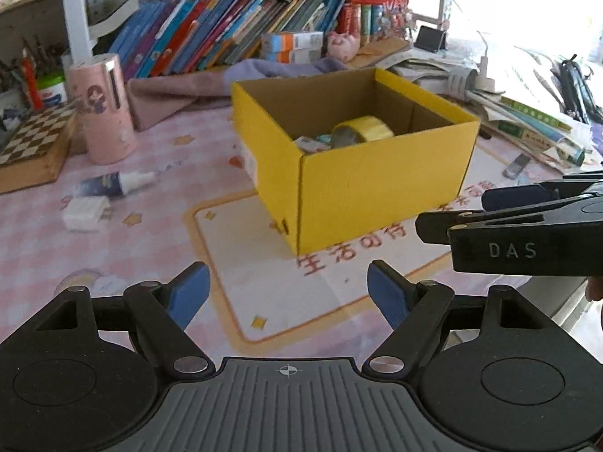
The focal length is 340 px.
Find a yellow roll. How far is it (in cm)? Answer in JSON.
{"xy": [367, 128], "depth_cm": 39.5}
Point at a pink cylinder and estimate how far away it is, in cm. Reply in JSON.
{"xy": [96, 82], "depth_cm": 40.6}
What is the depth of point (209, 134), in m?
0.558
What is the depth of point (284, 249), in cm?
34.5
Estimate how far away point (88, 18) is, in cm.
69.3
